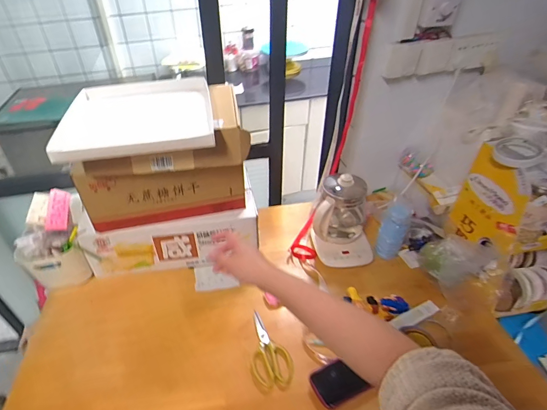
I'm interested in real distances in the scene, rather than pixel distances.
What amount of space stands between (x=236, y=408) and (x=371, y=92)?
3.200 feet

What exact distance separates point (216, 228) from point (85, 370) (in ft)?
1.540

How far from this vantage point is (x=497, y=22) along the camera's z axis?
3.564ft

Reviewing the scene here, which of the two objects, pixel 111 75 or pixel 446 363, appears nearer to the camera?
pixel 446 363

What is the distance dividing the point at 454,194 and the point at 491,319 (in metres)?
0.340

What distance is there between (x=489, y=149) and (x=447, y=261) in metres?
0.297

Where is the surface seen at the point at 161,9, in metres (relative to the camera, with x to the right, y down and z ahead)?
(-0.666, -1.150, 1.911)

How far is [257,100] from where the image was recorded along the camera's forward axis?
87.99 inches

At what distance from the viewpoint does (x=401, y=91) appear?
1061 millimetres

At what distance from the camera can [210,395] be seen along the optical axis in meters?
0.735

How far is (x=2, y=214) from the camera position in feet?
3.584

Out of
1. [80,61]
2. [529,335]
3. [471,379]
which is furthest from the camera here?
[80,61]

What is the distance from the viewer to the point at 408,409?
0.348 meters

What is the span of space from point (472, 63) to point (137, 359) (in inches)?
48.67

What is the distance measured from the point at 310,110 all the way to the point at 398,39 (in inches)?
39.17

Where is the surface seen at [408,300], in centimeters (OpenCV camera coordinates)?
(37.4, 27.1, 99.4)

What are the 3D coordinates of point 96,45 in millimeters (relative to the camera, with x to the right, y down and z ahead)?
(-1069, -960, 1916)

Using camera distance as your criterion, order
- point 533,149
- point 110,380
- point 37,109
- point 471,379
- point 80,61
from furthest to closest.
point 80,61 > point 37,109 > point 533,149 > point 110,380 > point 471,379

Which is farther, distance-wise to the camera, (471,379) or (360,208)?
(360,208)

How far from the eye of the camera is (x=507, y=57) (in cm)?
111.8

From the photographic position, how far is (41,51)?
1.847 m

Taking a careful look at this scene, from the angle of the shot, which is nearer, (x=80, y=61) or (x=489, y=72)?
(x=489, y=72)

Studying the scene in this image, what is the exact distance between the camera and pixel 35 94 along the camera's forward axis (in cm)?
194.6
